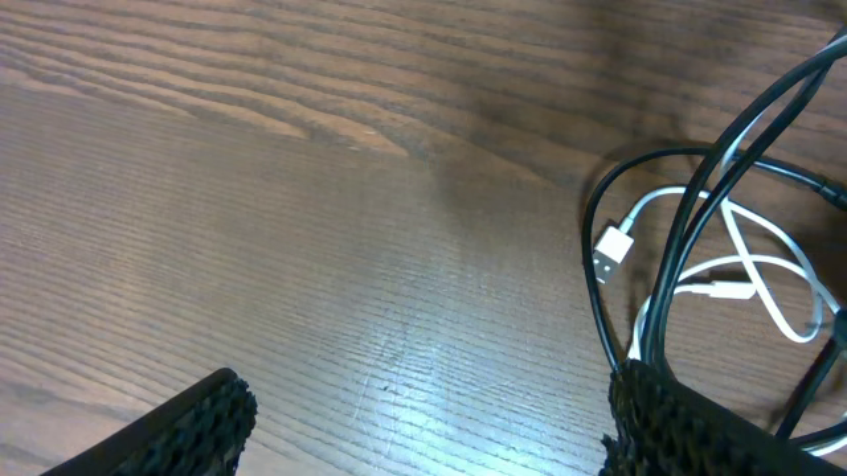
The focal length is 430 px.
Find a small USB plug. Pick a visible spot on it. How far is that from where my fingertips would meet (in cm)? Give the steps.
Where the fingertips would meet: pixel (422, 390), depth ≈ 9.5 cm
Small USB plug: pixel (613, 246), depth ≈ 21.1 cm
Forward = object depth − fingertip depth = 21.1 − 9.5 = 11.6 cm
Right of the fingertips ≈ 9.3 cm
Down from the fingertips ≈ -2.9 cm
Straight-line distance = √(forward² + right² + down²) = √(11.6² + 9.3² + (-2.9)²) = 15.1 cm
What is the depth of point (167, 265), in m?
0.258
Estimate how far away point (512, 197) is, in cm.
22.3
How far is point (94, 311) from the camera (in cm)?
26.8
